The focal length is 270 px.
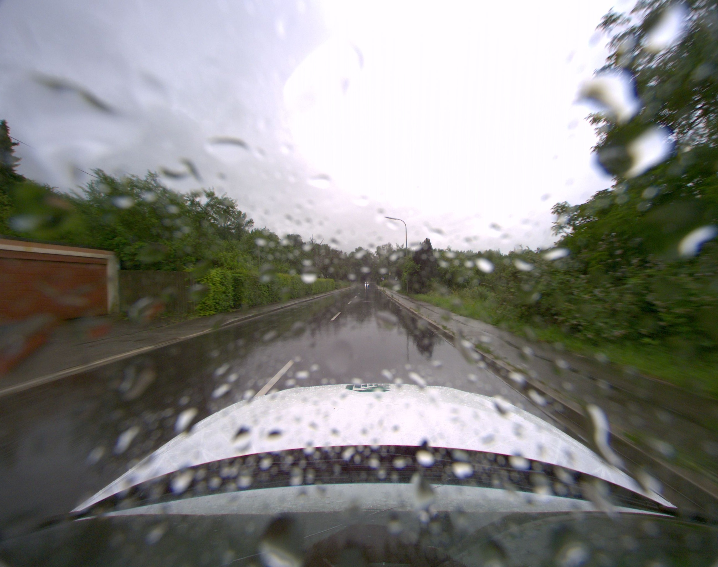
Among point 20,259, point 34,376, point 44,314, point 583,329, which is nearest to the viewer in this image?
point 34,376

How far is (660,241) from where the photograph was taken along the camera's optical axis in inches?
266

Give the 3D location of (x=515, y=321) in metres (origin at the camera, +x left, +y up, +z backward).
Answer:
(-4.69, -1.19, -8.32)

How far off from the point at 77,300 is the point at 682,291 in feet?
57.2

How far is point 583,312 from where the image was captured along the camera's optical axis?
6300mm

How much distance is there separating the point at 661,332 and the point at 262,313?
1357 cm

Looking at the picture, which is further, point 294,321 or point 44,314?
point 294,321

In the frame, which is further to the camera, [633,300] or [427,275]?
[427,275]

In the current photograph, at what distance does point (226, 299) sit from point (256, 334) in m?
3.97

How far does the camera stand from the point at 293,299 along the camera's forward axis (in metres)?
22.8

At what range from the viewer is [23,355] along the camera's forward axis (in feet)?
18.6

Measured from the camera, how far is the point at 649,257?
20.7 ft

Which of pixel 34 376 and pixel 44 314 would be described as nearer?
pixel 34 376

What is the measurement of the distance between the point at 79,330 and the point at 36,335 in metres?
0.83

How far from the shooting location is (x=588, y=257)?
7644mm

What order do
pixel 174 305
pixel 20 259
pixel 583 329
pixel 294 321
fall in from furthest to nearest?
pixel 294 321
pixel 174 305
pixel 20 259
pixel 583 329

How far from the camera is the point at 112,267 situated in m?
11.6

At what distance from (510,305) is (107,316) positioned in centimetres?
1549

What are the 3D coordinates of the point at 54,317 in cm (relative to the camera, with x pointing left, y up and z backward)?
(1103, -124, -957)

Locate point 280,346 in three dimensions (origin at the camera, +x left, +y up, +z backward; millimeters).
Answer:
(2000, -1532, -6446)

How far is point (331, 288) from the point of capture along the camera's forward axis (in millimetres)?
48765

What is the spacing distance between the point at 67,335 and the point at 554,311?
13.5 meters

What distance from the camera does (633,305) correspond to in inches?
216
